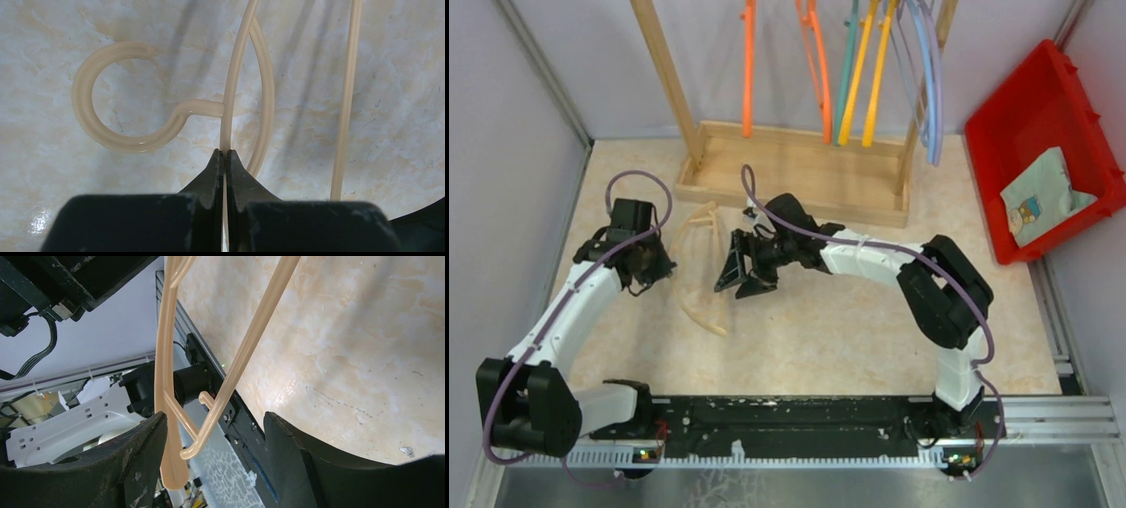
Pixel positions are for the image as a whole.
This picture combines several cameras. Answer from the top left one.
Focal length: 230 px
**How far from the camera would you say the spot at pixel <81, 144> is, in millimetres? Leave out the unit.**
227

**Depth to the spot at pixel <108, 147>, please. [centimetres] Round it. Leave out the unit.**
23

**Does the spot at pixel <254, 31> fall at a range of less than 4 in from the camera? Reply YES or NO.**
NO

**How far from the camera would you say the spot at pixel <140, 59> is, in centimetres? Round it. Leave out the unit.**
21

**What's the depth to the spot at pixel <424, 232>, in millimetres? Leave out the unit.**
185

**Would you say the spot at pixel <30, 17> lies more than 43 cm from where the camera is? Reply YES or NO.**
NO

